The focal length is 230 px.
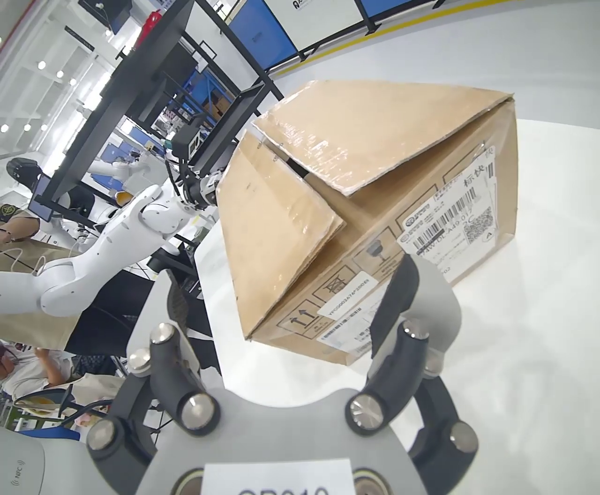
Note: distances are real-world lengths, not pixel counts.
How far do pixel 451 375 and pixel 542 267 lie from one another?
0.134 m

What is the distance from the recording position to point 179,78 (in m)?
2.316

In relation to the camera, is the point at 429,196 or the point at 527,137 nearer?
the point at 429,196

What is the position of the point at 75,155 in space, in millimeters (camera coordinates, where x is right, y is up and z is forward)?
(-682, 308, 672)

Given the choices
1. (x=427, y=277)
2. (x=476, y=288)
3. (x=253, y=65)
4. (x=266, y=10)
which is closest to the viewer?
(x=427, y=277)

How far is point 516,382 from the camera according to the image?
0.593 feet

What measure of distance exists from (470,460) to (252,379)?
0.367 meters

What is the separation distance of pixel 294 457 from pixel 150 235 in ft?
1.869

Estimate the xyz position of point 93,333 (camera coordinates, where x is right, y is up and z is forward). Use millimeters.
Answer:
(-698, -279, 778)

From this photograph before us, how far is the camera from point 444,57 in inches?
51.92

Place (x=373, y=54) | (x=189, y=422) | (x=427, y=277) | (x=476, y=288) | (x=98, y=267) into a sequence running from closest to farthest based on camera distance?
1. (x=189, y=422)
2. (x=427, y=277)
3. (x=476, y=288)
4. (x=98, y=267)
5. (x=373, y=54)

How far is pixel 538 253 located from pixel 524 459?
0.175 meters

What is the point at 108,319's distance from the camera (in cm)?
80.4

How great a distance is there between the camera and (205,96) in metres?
2.705

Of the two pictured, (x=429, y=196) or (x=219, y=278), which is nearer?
(x=429, y=196)

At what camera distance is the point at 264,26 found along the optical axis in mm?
2853

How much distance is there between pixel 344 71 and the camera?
2142 mm

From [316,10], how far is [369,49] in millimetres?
1071

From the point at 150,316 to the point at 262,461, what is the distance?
6.7 cm

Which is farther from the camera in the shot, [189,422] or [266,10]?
[266,10]

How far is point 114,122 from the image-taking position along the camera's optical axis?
846mm

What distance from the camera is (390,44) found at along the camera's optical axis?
1816 millimetres

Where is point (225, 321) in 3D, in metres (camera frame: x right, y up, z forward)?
(-0.144, -0.147, 0.485)
